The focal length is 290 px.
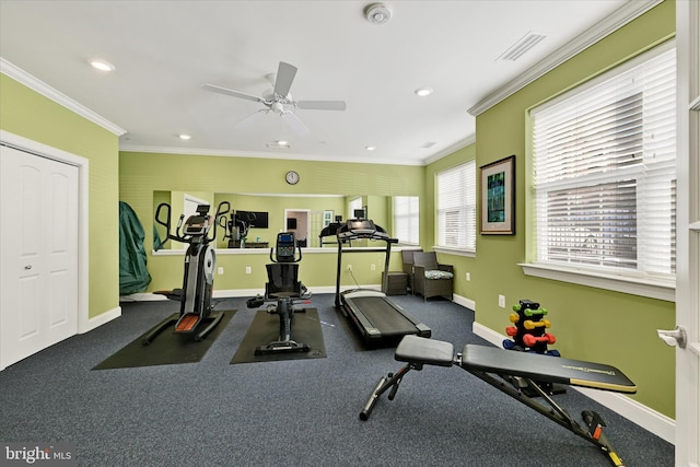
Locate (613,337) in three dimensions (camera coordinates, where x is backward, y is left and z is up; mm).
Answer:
(-2006, -1833, -724)

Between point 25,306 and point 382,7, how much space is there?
4.08 metres

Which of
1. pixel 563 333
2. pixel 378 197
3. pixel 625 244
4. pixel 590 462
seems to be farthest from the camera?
pixel 378 197

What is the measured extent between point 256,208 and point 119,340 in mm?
2881

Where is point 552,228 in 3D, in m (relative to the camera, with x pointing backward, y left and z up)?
(-2.57, -1.81, 0.05)

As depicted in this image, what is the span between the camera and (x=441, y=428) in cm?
181

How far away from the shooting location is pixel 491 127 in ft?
10.4

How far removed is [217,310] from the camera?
438 cm

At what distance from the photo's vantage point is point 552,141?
8.33 ft

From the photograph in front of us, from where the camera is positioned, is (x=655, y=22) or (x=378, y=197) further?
(x=378, y=197)

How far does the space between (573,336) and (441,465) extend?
1.56 metres

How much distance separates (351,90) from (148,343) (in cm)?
344

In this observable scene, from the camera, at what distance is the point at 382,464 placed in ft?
5.02

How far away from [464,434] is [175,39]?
3.39 metres

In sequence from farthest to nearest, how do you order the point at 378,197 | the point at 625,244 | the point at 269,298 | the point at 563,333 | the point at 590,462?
the point at 378,197 → the point at 269,298 → the point at 563,333 → the point at 625,244 → the point at 590,462

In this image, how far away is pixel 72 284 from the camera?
3.33 meters

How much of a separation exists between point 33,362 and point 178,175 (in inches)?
128

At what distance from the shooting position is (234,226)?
5340 millimetres

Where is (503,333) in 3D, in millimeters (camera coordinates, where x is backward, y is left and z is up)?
(-3027, -1616, -1047)

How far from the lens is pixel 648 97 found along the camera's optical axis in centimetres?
185

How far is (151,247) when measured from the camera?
4.93m

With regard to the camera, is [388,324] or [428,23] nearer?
[428,23]

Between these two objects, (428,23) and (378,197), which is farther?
(378,197)
